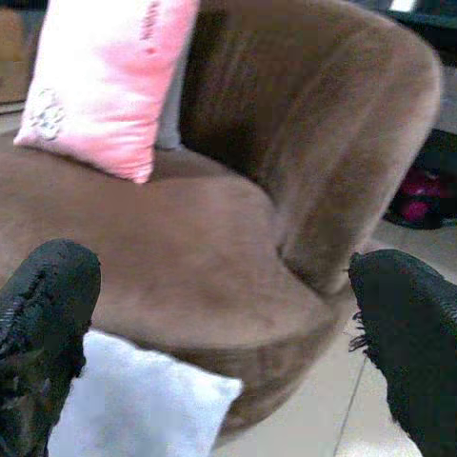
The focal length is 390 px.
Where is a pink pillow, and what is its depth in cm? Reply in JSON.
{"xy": [108, 54], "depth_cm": 61.4}
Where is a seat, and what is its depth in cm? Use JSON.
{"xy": [308, 107], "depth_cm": 66.6}
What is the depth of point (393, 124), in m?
0.492
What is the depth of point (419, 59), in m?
0.578
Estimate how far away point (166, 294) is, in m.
0.495
